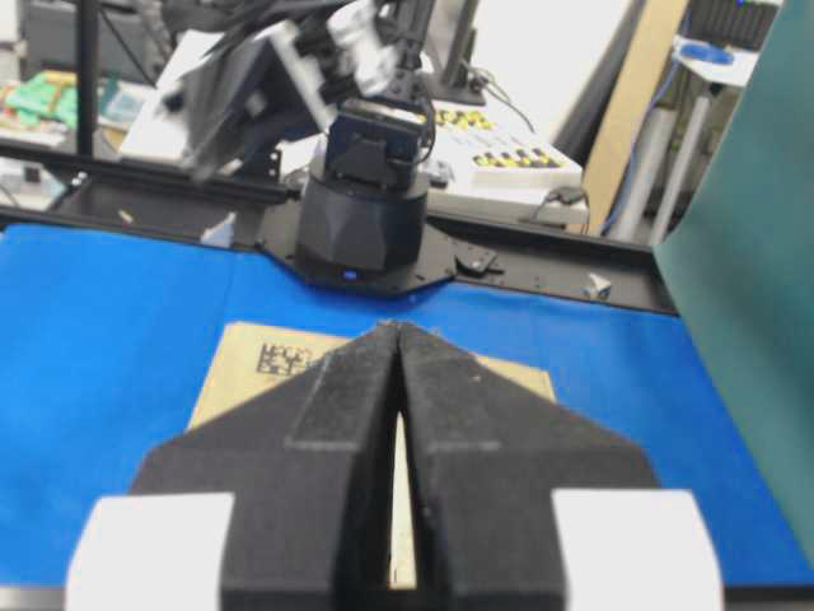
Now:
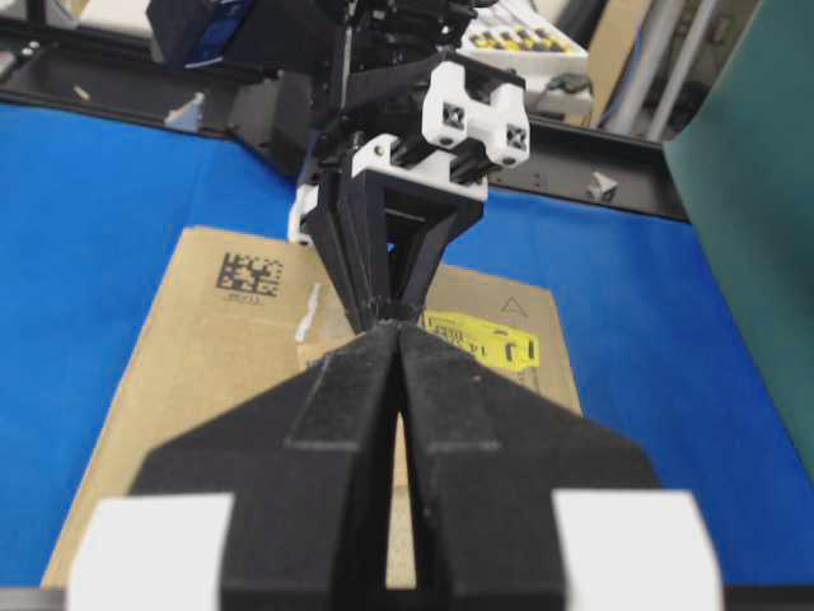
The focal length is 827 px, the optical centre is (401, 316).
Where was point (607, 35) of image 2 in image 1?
[602, 152]
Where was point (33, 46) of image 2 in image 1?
[82, 176]
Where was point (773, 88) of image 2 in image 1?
[745, 193]
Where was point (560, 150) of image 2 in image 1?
[558, 256]
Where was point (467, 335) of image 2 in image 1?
hidden
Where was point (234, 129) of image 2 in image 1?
[262, 243]
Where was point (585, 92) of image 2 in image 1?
[581, 203]
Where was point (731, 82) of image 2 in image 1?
[709, 189]
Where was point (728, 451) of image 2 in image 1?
[720, 519]
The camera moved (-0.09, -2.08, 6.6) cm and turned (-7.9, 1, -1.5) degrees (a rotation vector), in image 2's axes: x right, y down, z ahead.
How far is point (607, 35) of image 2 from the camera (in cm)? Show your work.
Same point in image 1: (602, 152)
Lens distortion: small
With the camera's turn undone = (602, 152) rotated by (7.9, -1, 1.5) degrees = (600, 36)
Disparity in x = 600 - 607 = -7 px, too small to triangulate
Depth by eye ≈ 247.9 cm
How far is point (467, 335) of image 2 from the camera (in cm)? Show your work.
Same point in image 1: hidden, so can't triangulate
Depth by eye ≈ 41.3 cm
